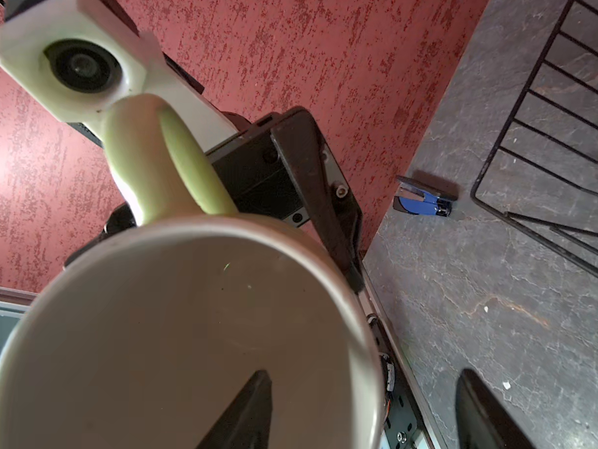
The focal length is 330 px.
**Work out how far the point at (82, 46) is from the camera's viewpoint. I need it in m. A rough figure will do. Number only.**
0.12

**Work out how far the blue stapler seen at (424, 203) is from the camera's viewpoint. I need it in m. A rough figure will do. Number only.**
0.52

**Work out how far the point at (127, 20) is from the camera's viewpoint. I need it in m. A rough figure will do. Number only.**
0.13

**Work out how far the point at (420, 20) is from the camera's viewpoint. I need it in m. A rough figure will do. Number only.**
0.60

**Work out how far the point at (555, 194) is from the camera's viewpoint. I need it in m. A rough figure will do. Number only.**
0.32

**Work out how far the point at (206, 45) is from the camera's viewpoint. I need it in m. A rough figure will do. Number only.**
0.60

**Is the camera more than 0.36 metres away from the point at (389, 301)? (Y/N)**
Y

